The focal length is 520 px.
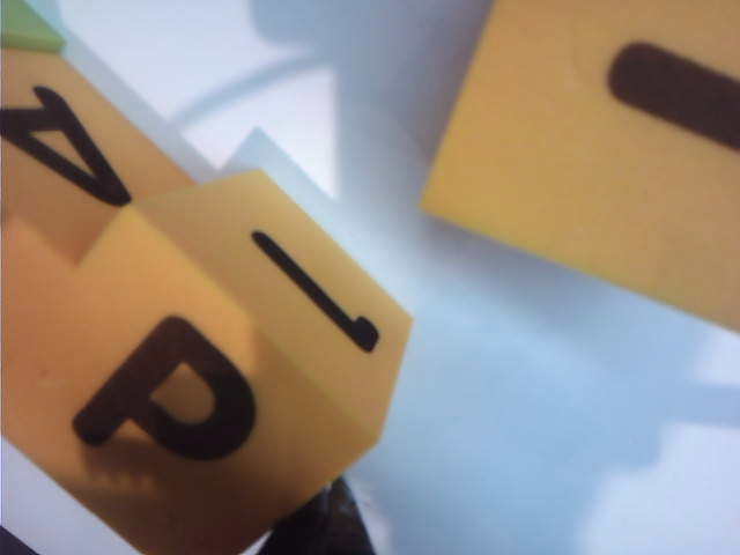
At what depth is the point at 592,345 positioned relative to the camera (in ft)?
0.406

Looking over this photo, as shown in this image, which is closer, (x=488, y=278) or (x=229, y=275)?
(x=229, y=275)

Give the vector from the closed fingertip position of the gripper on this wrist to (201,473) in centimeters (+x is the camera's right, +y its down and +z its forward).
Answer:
(-1.9, -0.5, -1.0)

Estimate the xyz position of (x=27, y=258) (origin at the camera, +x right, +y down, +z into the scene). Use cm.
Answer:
(-5.3, -0.3, 8.0)

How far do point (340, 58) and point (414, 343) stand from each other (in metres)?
0.068

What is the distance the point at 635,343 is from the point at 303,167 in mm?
87

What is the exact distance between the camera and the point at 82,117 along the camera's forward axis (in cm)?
11.0

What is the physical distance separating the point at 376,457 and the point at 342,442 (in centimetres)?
6.6

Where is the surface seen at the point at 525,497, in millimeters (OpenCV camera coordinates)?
(39, 58, 139)

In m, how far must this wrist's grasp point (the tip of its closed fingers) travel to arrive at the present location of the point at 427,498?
0.058

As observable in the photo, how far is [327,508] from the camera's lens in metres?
0.084

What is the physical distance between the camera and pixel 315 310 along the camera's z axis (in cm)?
9.3

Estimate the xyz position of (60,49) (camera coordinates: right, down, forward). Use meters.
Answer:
(-0.072, -0.052, 0.121)

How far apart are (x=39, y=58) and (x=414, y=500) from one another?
14.0 cm

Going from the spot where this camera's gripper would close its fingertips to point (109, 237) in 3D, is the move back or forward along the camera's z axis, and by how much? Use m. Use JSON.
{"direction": "back", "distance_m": 0.019}

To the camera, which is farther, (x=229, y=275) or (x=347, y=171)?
(x=347, y=171)

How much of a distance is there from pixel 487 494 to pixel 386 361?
2.54 inches

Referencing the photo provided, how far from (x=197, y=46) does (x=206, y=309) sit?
0.230ft

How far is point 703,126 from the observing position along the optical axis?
0.062 m

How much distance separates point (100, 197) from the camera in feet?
0.310

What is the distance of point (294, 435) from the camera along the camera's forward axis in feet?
0.267

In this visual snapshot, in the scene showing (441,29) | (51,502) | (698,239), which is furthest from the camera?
(51,502)

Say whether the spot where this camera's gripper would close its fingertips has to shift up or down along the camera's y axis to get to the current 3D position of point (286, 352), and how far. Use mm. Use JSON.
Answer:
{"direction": "up", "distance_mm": 26}

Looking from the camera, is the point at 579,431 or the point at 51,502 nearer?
the point at 579,431

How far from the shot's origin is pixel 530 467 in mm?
136

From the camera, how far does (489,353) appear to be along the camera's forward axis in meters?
0.128

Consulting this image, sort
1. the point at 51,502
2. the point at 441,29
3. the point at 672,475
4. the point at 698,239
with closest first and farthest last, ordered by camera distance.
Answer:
the point at 698,239, the point at 441,29, the point at 672,475, the point at 51,502
